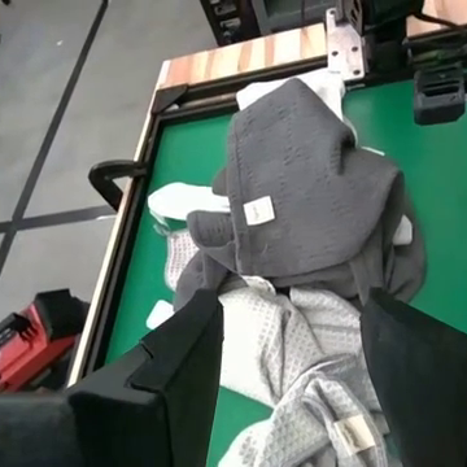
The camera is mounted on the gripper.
Sideways and up-down adjustment to point the claw at the light grey towel at 306,357?
A: 4 centimeters right and 19 centimeters up
B: 4 centimeters right and 19 centimeters down
C: 4 centimeters left and 19 centimeters down
D: 4 centimeters left and 19 centimeters up
B: 4 centimeters right and 19 centimeters down
Along the gripper's pointing direction, would the light grey towel at 306,357 lie beyond a 54 centimeters advance?
A: No
B: Yes
A: No
Along the approach vector, what's the offset from the TCP to the dark grey towel at 306,188?
A: 29 centimeters
B: 45 centimeters
A: 29 centimeters
In this picture, the dark grey towel at 306,188 is left of the gripper or right?
A: left
B: right
B: right
